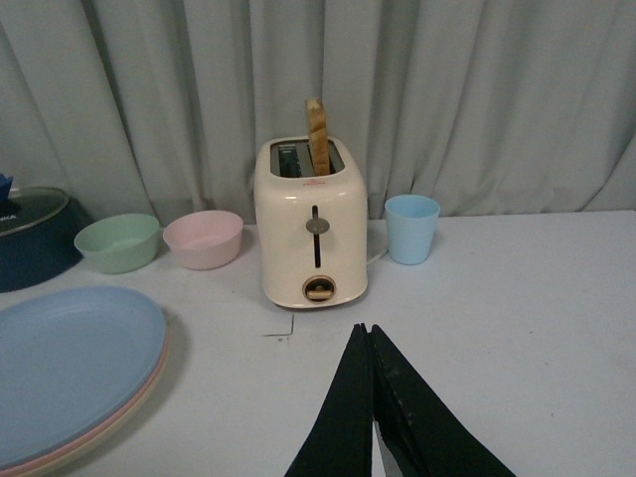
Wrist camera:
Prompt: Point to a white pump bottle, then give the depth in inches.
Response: White pump bottle not visible.

Prompt: Distance of the spot at <314, 346> from the lens? I need it in inches. Digits only.
Response: 17.5

Prompt: Locate a blue plate with one point.
Response: <70, 363>

Prompt: Locate the light blue cup with one point.
Response: <412, 227>

Prompt: Give the pixel coordinates of a dark pot.
Response: <30, 239>

Prompt: Say the depth of the spot at <290, 237>. I need it in inches. Digits only.
Response: 17.1

Prompt: cream toaster visible? (Y/N)
Response: Y.

